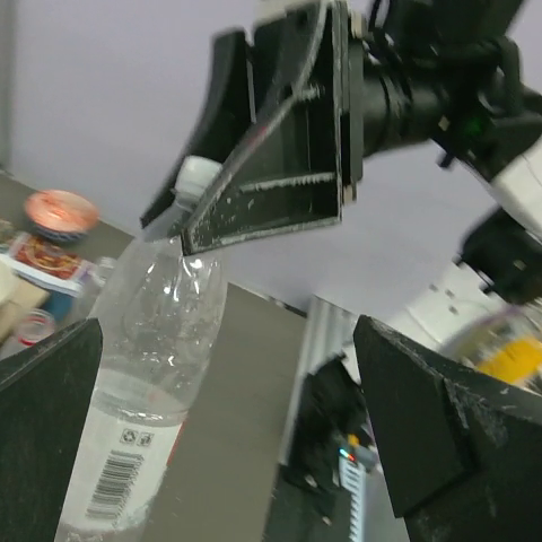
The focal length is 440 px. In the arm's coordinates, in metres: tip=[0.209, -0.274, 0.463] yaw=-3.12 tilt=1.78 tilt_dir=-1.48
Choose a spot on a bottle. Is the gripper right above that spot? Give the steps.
Bottle: at (160, 304)
Going straight down, the gripper lands at: (170, 460)
Offset right in the image ≈ -0.020 m
Offset up in the image ≈ 0.034 m
Image right, in the arm's axes = (cos(yaw), sin(yaw)) = (cos(-3.12), sin(-3.12)) = (-1.000, -0.022)
Image up, in the arm's axes = (-sin(yaw), cos(yaw)) = (0.022, -1.000)
Move = offset right × image right + offset up × image up = -0.020 × (-1.000, -0.022) + 0.034 × (0.022, -1.000) = (0.021, -0.034) m
Target = tip + move = (0.209, -0.274) + (0.021, -0.034) = (0.230, -0.308) m
Distance to move = √(0.021² + (-0.034)²) = 0.040 m
Lined up (within 0.02 m)? 0.040 ≥ 0.02, so no
